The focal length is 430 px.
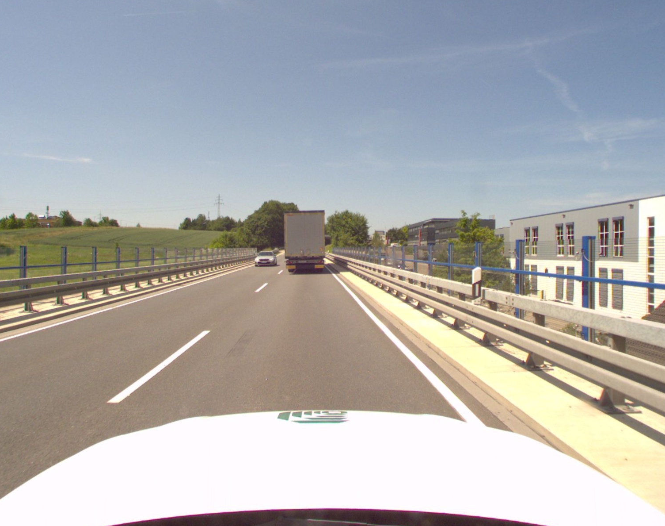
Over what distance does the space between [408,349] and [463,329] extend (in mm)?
1583

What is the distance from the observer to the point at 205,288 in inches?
704

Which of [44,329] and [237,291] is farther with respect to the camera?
[237,291]

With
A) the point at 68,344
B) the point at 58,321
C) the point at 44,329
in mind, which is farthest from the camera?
the point at 58,321

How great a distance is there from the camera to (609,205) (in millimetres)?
62363

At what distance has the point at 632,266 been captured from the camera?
2294 inches

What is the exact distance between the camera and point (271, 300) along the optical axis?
1333 centimetres

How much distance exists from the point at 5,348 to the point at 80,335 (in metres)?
1.19

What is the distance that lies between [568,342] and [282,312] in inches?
291

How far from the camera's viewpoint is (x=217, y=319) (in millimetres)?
9816

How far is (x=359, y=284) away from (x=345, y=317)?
7.63 metres

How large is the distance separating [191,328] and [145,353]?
2.17 m

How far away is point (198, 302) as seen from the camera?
1302 centimetres

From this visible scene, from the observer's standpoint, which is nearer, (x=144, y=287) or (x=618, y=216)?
(x=144, y=287)

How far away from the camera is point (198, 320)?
9.70 meters

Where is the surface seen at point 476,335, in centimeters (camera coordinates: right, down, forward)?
(238, 119, 740)

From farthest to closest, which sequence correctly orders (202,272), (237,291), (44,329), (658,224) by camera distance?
(658,224), (202,272), (237,291), (44,329)

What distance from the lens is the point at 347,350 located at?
6.72 meters

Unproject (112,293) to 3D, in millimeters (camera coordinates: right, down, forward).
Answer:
(-7850, 1047, 14805)

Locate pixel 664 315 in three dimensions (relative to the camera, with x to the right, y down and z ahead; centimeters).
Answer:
(1990, 306, 2734)

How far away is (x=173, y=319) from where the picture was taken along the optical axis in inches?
391

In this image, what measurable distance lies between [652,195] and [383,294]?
185 feet

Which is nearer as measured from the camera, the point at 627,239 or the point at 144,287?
the point at 144,287
